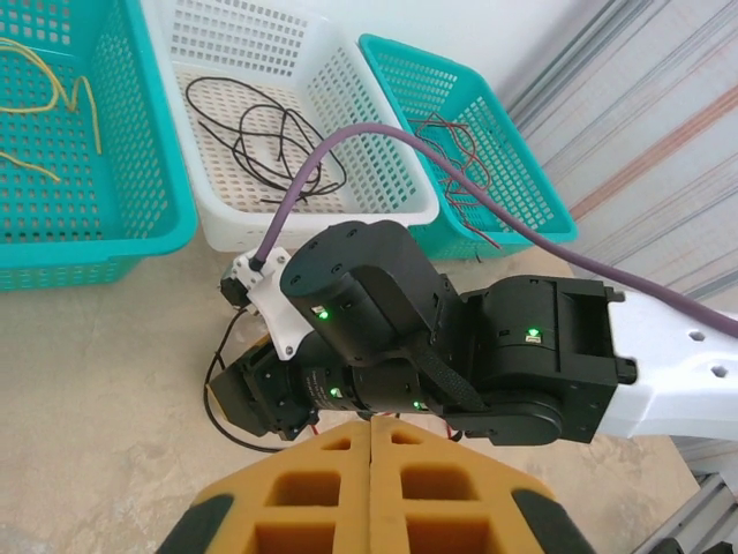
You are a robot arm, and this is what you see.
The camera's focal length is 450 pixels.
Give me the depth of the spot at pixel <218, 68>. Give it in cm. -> 57.4
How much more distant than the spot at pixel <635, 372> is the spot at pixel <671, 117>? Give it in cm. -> 51.3
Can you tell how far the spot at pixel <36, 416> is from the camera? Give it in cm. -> 30.6
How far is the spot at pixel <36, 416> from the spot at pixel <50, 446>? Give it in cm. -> 2.3
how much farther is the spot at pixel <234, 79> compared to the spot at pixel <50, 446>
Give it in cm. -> 28.6
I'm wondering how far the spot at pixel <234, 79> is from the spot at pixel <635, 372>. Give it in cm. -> 57.0
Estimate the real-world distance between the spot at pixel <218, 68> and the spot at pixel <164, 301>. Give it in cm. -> 34.0
